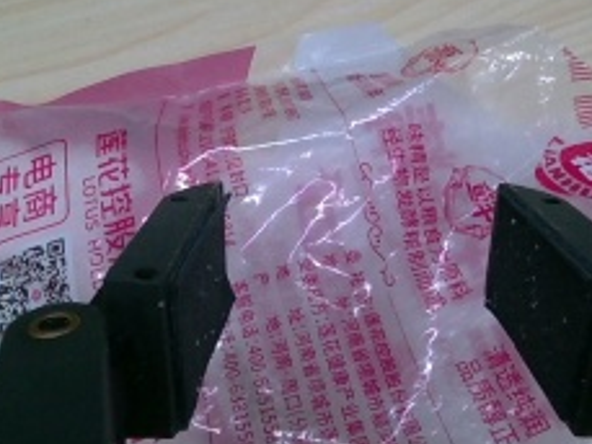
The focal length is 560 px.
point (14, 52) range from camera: 20 cm.
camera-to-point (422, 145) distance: 13 cm.
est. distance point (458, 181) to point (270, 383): 6 cm.
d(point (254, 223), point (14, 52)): 13 cm.
